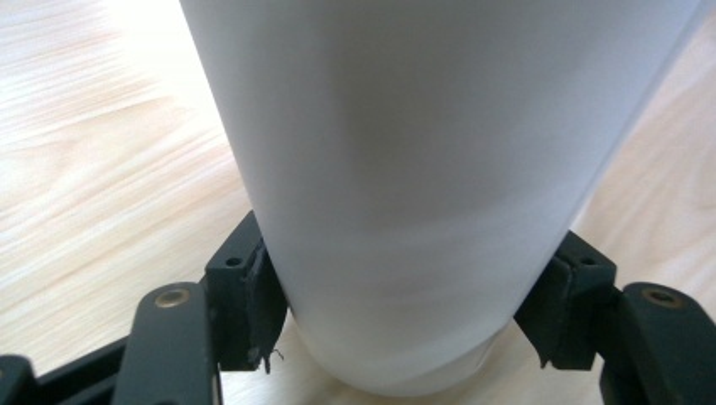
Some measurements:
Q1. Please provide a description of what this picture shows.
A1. A close-up view shows a smooth, plain white, rounded object that narrows toward its lower end in the image, positioned between two black gripper fingers above a light surface with a wood-grain pattern.

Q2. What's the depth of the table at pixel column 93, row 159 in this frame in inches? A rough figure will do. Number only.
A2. 6

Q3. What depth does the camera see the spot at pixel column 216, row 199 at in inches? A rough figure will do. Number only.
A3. 6

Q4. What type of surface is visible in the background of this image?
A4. A light wood-grain surface

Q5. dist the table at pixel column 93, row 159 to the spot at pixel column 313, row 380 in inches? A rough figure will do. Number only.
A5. 5

